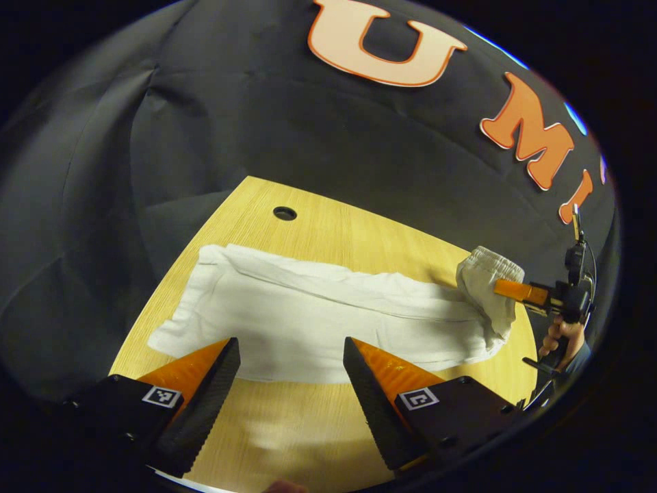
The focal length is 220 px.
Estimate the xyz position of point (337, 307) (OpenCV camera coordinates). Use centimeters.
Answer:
(1.7, 11.4, 34.7)

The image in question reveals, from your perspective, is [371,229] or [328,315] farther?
[371,229]

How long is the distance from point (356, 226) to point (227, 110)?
0.480 m

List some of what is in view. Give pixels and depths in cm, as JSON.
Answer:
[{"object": "white trousers", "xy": [326, 318], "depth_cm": 32.5}, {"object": "wooden desk", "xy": [334, 232], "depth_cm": 53.6}]

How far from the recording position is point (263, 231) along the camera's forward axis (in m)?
0.456

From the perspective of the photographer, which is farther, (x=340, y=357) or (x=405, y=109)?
(x=405, y=109)

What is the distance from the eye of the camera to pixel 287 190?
1.993 ft

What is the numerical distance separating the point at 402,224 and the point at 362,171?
24.0cm

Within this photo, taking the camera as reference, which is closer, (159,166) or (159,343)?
(159,343)

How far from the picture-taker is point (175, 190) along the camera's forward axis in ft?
1.552

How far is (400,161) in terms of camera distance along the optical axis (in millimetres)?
515

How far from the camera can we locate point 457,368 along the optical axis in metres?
0.329

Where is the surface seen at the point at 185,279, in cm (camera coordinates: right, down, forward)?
(-23.0, 6.0, 29.6)

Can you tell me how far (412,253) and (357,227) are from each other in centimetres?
17.3

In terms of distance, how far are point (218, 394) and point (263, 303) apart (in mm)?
236

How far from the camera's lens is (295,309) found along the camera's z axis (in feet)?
1.055

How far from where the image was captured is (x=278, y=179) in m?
0.590

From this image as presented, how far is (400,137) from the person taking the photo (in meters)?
0.462
